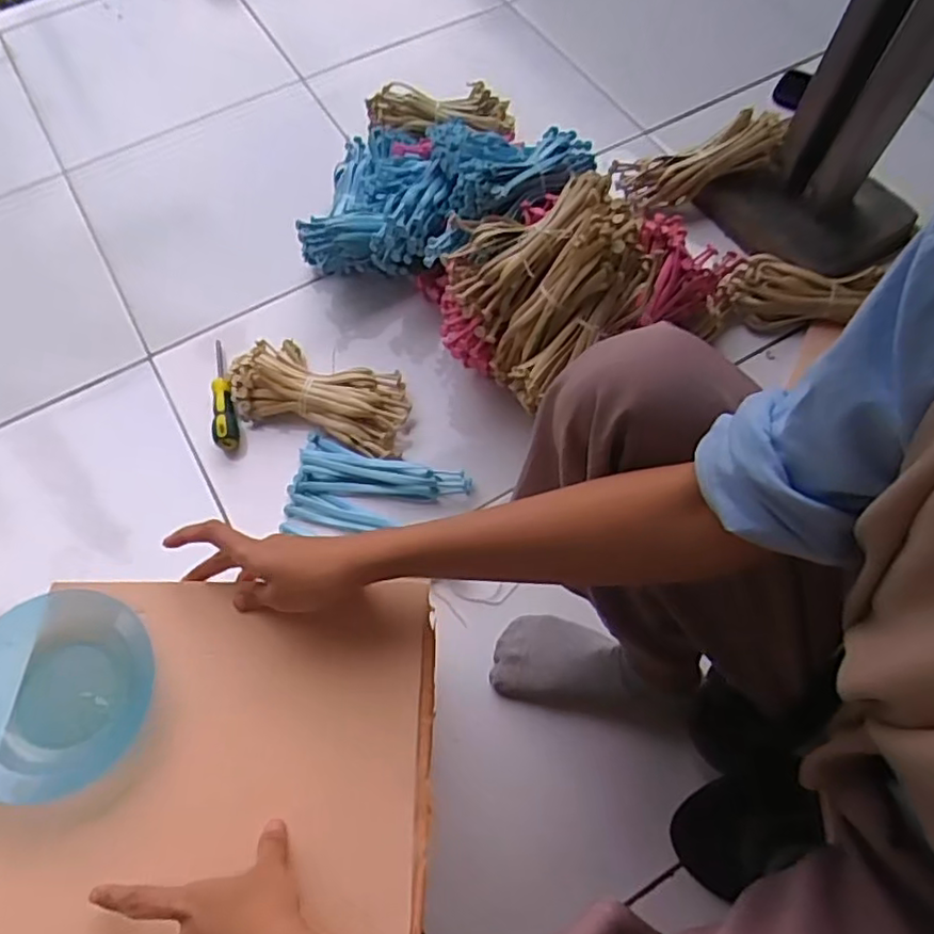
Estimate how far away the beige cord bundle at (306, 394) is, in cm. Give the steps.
Edges: (229, 370), (410, 420)
Real size ≈ 22.7 cm
Apparent size = sqrt((410 - 229)^2 + (420 - 370)^2) = 188 px
Focal length ≈ 680 px
Depth = focal length * real size / apparent size = 680 * 22.7 / 188 = 82.1 cm
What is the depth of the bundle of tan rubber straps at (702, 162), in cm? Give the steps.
Edges: (616, 190), (789, 120)
Real size ≈ 25.1 cm
Apparent size = sqrt((789 - 616)^2 + (190 - 120)^2) = 187 px
Depth = focal length * real size / apparent size = 680 * 25.1 / 187 = 91.3 cm
